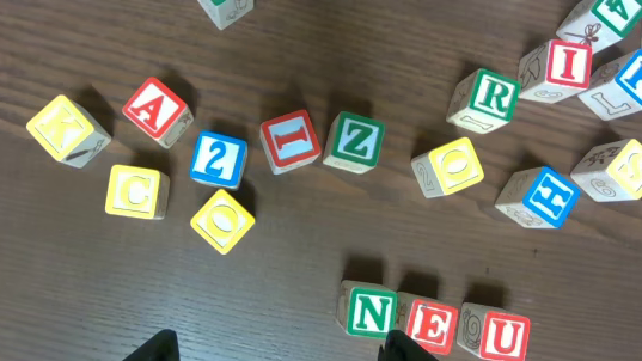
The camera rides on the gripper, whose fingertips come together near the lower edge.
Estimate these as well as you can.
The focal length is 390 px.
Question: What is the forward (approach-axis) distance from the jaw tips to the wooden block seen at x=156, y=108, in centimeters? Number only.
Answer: 16.9

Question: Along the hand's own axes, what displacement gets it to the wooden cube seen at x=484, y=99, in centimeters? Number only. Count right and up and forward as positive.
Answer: (13.4, 3.0, 18.6)

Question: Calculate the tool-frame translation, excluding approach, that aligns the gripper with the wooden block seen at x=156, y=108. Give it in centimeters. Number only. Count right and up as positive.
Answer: (-7.3, 2.7)

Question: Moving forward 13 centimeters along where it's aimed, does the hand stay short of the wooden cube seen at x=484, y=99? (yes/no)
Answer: Yes

